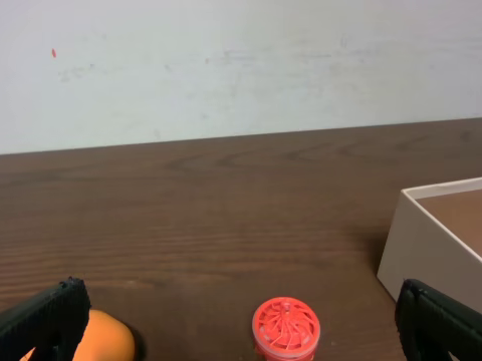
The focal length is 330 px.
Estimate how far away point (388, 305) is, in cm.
29.2
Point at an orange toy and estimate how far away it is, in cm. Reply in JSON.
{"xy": [109, 339], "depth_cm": 21.5}
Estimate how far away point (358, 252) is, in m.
0.350
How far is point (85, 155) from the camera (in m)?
0.566
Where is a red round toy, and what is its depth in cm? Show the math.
Location: (287, 328)
Edges: (252, 328), (319, 328)
Apparent size = 319 − 252 = 67 px
Actual size ≈ 5.1 cm
Distance from the camera = focal length × actual size ÷ apparent size = 330 × 5.1 ÷ 67 = 25.1 cm
